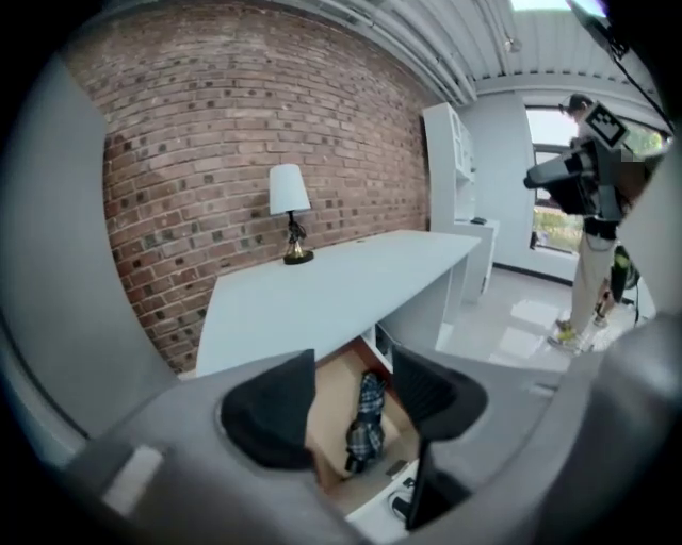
What distance separates the surface at (320, 299) from the camera, in cm? Leave out the unit.
36.3
For the surface at (293, 259) and the drawer at (326, 416), how much farther from the camera is the first, in cm? Leave out the unit.
30.5
Which is at a greater distance from the camera, the surface at (273, 311) or the surface at (269, 292)?
surface at (269, 292)
Need depth of the surface at (463, 158) from the camera. In cm, please. Leave out the unit.
119.7
Calculate the distance from the desk at (330, 286) to the surface at (320, 299). In cm, please. Leave out the unit.
6.1
Say the depth of the desk at (330, 286). In cm, please. Leave out the unit.
41.6
Tell me how far into the scene the surface at (436, 211) sits, measured from the camera. In cm, please. Leave out the unit.
135.5
Judge whether the surface at (486, 302) lies more than 68 cm away from the camera.
Yes
